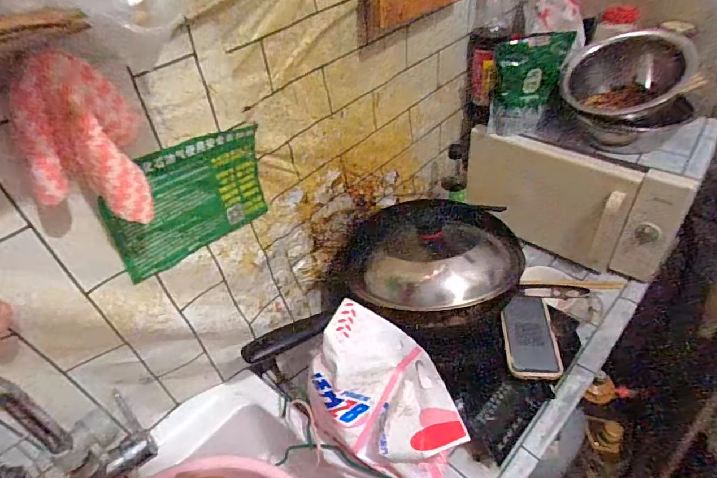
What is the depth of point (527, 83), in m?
0.863
